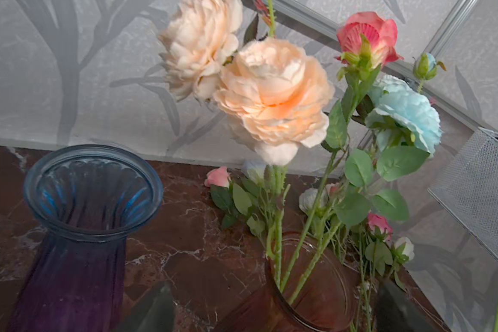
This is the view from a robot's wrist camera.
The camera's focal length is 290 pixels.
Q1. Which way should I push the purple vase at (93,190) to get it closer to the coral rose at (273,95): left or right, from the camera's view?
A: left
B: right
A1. B

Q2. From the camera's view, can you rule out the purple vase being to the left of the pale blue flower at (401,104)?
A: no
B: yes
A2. A

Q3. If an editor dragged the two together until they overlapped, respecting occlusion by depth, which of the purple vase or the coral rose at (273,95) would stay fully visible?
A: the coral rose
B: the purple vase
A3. A

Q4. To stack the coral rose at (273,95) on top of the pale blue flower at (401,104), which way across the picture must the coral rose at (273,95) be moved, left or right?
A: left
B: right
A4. B

